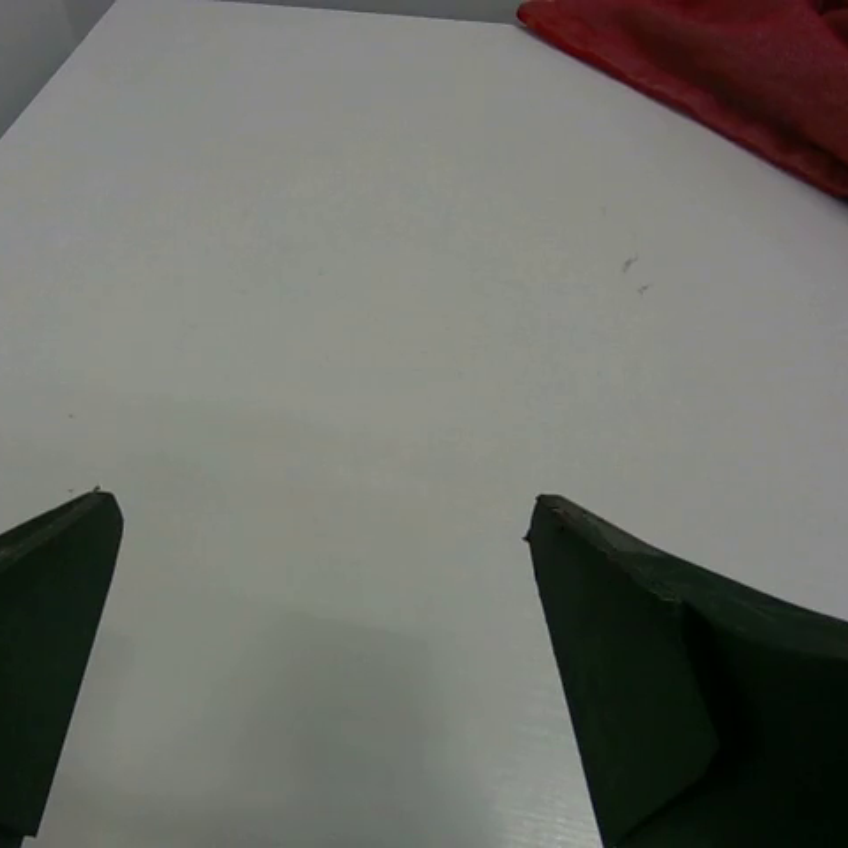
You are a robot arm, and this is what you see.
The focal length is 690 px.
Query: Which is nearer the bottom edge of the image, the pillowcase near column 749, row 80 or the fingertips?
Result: The fingertips are nearer the bottom of the image than the pillowcase near column 749, row 80.
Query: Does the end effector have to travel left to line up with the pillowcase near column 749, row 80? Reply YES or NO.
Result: NO
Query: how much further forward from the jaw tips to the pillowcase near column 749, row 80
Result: Around 29.8 cm forward.
